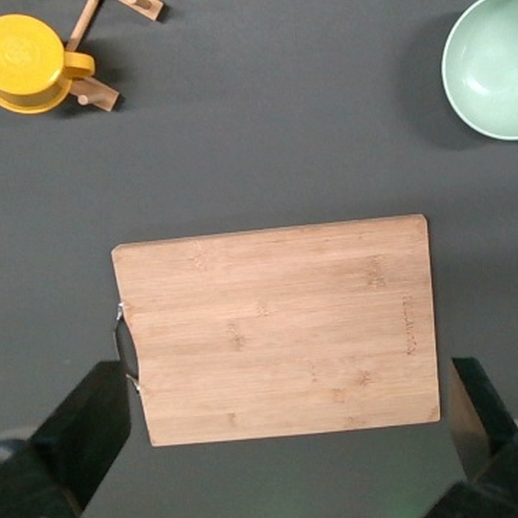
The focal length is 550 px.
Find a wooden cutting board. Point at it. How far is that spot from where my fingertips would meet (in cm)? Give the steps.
Where the fingertips would meet: at (290, 394), depth ≈ 16.4 cm
Wooden cutting board: at (290, 329), depth ≈ 59.1 cm
Ahead = object depth - fingertip depth = 59.1 - 16.4 = 42.7 cm
Right of the fingertips ≈ -2.7 cm
Down from the fingertips ≈ 9.2 cm
Total distance = sqrt(ahead^2 + right^2 + down^2) = sqrt(42.7^2 + (-2.7)^2 + 9.2^2) = 43.8 cm
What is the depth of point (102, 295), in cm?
59.9
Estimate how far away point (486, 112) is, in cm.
53.0
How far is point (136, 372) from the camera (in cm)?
61.6
